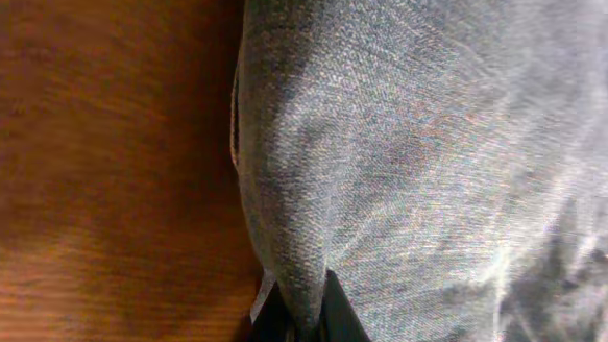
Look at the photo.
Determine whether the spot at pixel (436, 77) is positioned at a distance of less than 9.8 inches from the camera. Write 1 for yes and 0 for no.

1

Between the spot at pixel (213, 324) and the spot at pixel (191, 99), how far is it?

That's roughly 2.9 inches.

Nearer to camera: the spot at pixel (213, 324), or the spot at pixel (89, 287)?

Going with the spot at pixel (89, 287).

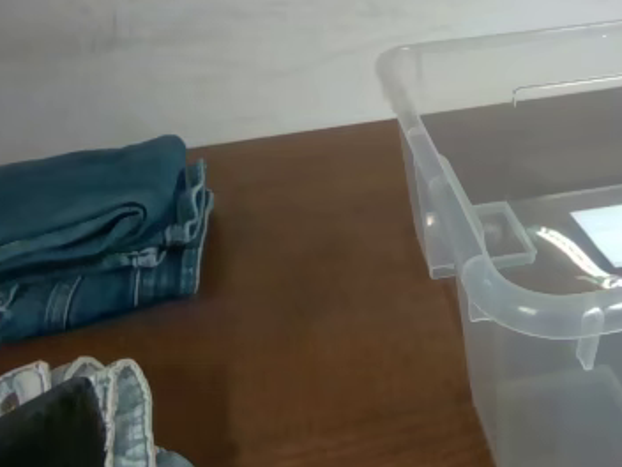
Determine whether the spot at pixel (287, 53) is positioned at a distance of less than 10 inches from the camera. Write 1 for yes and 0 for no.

0

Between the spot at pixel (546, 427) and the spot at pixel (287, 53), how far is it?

That's roughly 18.4 inches.

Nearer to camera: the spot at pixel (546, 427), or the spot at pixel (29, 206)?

Going with the spot at pixel (546, 427).

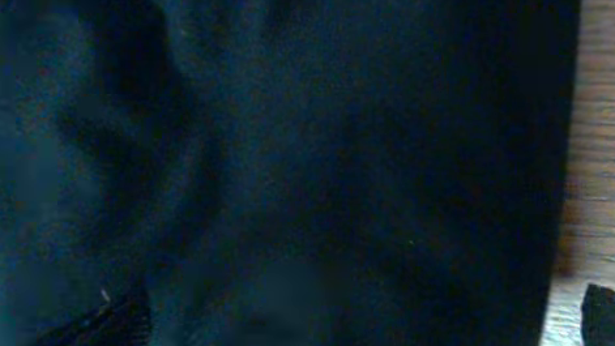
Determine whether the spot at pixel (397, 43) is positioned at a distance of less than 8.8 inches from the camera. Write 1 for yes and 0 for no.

1

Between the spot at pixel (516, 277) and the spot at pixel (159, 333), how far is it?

That's roughly 4.1 inches.

